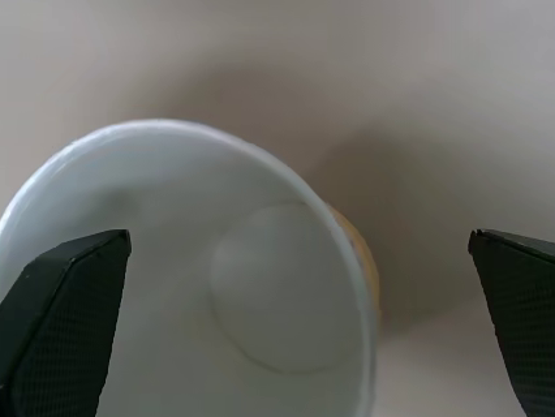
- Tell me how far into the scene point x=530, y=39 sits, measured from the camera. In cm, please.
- 14.6 cm.
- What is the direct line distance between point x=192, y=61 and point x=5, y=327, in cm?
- 13.1 cm.
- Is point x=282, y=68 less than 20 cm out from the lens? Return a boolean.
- True
